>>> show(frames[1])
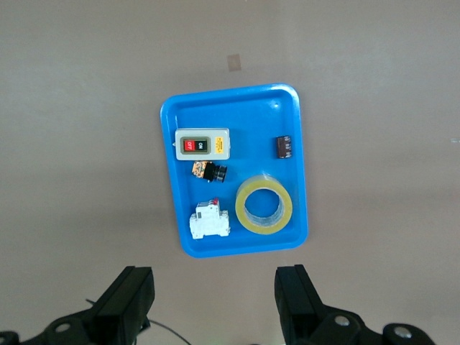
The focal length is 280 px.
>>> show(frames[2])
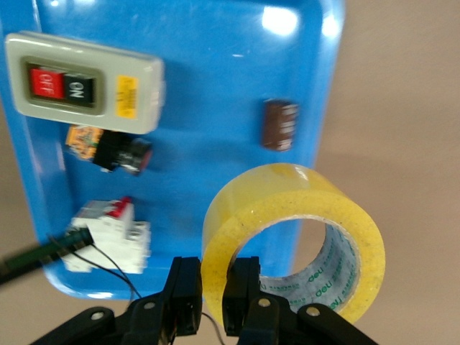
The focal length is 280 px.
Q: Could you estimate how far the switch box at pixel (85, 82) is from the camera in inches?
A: 7.7
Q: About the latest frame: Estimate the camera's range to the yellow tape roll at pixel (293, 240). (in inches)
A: 11.6
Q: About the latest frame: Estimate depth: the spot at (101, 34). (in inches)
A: 9.0
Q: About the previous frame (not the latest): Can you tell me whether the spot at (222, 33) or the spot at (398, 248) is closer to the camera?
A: spot at (222, 33)
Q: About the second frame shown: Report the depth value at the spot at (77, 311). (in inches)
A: 14.4
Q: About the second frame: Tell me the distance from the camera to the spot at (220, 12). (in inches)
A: 8.9
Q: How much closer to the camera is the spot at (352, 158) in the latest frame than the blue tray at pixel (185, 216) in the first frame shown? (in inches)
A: 11.1
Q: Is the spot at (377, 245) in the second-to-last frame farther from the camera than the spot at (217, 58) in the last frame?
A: Yes
